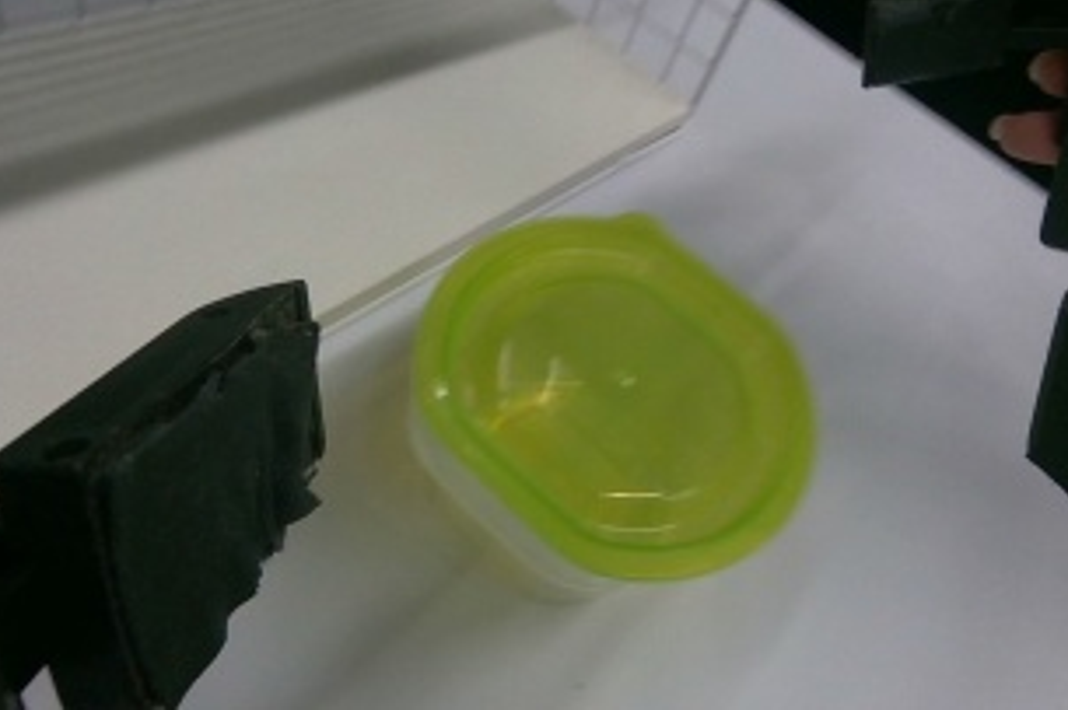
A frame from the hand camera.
How wide is the lime-green lid at (614,396) where the fingers would close on it? Answer in a sentence.
The physical width of the lime-green lid at (614,396) comes out to 102 mm.

Depth of the lime-green lid at (614,396) from the viewer? Answer in a sentence.
Relative to the camera, the lime-green lid at (614,396) sits at a depth of 194 mm.

